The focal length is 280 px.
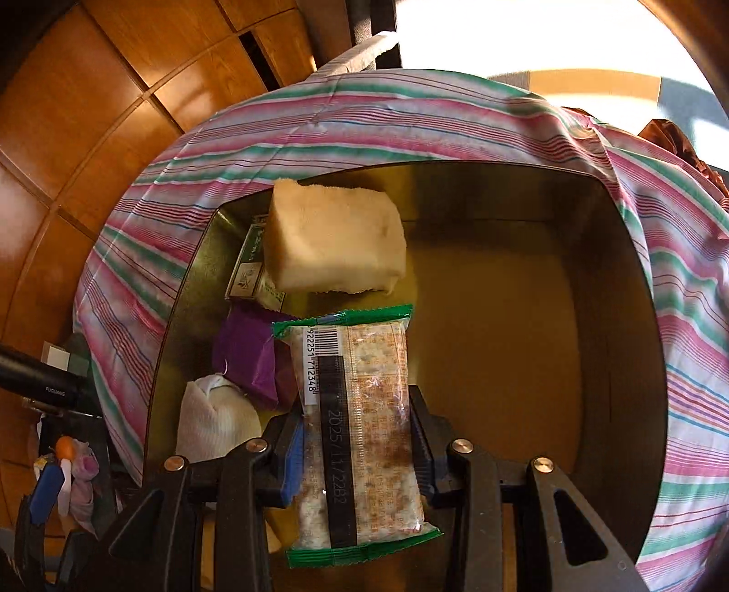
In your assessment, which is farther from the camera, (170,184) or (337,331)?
(170,184)

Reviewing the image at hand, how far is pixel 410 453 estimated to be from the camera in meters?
0.09

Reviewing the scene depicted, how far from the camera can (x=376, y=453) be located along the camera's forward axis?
0.09 meters

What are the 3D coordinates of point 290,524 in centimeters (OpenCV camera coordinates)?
(-4.3, 13.1, 13.9)

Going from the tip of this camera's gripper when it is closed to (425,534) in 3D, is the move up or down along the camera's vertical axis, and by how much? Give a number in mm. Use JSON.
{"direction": "down", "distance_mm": 49}

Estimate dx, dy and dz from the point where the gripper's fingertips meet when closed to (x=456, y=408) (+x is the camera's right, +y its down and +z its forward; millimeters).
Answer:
(53, 13, 12)

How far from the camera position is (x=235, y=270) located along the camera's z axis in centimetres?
18.2

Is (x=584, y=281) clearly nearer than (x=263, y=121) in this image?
Yes

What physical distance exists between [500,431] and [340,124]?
1.084 feet

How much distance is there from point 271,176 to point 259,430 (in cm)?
25.1

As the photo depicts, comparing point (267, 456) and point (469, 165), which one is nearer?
point (267, 456)

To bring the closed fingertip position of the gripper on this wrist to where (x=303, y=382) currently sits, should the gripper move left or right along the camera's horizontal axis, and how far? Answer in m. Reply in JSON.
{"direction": "left", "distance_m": 0.022}

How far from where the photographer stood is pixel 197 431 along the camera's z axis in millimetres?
127

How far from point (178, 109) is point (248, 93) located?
28.4 cm

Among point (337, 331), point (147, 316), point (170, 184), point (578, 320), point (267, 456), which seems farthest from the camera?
point (170, 184)

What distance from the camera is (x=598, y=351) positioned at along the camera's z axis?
0.12 metres

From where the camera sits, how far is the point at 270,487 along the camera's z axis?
0.06m

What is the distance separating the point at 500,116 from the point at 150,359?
1.451 feet

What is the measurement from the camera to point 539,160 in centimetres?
18.2

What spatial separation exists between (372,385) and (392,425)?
1.7 centimetres

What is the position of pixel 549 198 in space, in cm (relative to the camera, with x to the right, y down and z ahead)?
(12.2, -7.7, 13.6)

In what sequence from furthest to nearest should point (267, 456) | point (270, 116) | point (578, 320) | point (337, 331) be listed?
point (270, 116) > point (578, 320) > point (337, 331) > point (267, 456)

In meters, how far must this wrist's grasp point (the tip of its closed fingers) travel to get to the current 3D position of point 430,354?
0.05

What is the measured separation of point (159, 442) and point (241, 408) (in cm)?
7.0

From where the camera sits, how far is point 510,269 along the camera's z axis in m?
0.16

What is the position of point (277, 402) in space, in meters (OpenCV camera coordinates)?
(-0.046, 0.048, 0.151)

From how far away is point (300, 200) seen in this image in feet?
0.45
